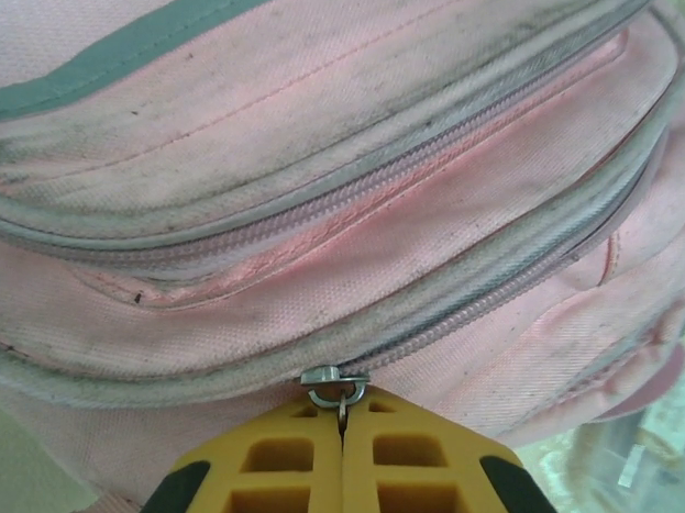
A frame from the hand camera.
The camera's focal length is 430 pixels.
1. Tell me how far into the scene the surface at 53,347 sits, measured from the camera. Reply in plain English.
The surface at 53,347 lies at roughly 78 mm from the camera.
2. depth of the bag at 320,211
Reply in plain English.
Relative to the camera, the bag at 320,211 sits at a depth of 88 mm.
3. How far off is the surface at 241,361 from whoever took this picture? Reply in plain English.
The surface at 241,361 has a depth from the camera of 79 mm.
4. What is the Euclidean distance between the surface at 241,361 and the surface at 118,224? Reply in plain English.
The Euclidean distance from the surface at 241,361 to the surface at 118,224 measures 34 mm.
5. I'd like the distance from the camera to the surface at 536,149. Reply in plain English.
The surface at 536,149 sits 102 mm from the camera.
